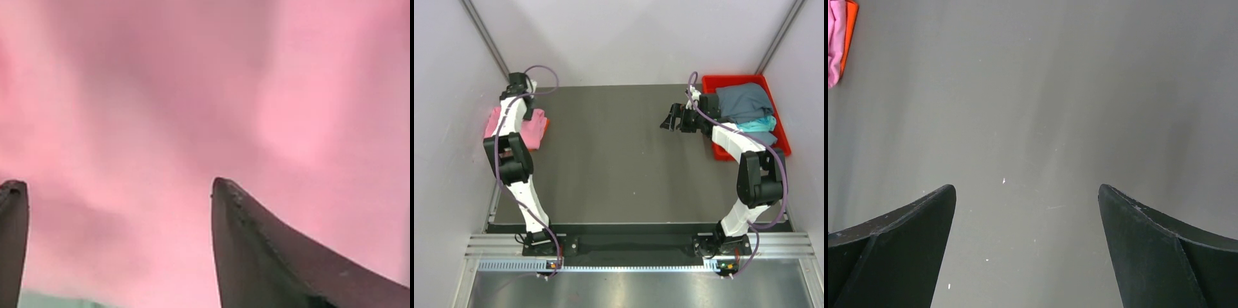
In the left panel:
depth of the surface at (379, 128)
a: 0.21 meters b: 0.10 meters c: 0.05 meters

a: 0.21 meters

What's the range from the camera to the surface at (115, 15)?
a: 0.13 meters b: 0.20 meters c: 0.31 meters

b: 0.20 meters

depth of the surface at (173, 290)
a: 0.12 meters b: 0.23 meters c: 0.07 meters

b: 0.23 meters

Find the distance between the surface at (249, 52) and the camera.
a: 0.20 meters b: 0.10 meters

a: 0.20 meters

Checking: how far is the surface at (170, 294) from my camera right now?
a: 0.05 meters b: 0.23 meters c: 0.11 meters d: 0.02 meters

b: 0.23 meters

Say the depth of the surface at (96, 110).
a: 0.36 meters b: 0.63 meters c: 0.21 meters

c: 0.21 meters

